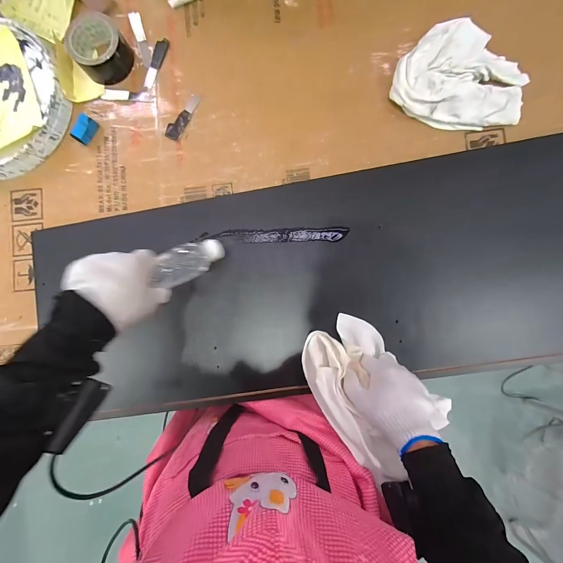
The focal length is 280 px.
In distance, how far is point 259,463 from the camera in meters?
0.349

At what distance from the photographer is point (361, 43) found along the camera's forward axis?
496mm

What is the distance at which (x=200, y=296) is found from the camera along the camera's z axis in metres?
0.499

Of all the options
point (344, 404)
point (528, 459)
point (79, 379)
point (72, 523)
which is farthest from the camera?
point (72, 523)

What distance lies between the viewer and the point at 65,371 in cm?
28.6

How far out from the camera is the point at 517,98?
0.457 metres

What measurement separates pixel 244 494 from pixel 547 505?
135.4 cm

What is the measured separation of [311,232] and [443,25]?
1.299 ft

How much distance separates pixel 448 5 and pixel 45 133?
0.745 m

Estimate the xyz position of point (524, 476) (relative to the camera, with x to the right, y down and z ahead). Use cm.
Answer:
(88.7, 70.9, 103.0)

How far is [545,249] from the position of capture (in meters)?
0.991

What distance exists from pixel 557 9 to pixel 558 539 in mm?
1531

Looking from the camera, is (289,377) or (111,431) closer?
(289,377)

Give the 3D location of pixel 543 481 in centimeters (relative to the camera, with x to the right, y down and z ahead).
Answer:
(94.1, 71.9, 101.6)

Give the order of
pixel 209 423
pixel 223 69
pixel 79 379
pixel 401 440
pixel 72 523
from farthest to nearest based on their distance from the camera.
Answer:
pixel 72 523, pixel 223 69, pixel 209 423, pixel 401 440, pixel 79 379

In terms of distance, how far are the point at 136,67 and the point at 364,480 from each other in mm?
778

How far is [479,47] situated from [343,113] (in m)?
0.230

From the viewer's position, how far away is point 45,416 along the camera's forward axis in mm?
273

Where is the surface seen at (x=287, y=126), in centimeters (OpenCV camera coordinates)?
(1.1, -28.3, 51.6)

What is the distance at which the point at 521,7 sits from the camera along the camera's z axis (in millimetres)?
471

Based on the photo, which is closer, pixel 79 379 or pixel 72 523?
pixel 79 379

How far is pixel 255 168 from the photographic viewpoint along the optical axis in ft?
1.691

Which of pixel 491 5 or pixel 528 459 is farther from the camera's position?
pixel 528 459
